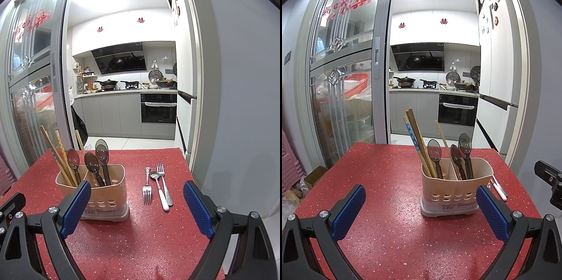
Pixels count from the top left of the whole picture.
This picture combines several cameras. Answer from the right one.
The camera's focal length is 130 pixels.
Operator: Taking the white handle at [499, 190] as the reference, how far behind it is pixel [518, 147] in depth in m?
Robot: Seen from the camera, pixel [518, 147] lies further off than the white handle at [499, 190] by about 0.115 meters.
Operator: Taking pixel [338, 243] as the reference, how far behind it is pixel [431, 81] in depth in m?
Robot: Seen from the camera, pixel [431, 81] lies further off than pixel [338, 243] by about 2.103 meters.
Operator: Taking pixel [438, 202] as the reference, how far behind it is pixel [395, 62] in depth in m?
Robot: Seen from the camera, pixel [395, 62] lies further off than pixel [438, 202] by about 1.975 meters.
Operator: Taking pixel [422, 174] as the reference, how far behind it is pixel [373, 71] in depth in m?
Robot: Seen from the camera, pixel [373, 71] lies further off than pixel [422, 174] by about 0.293 meters.
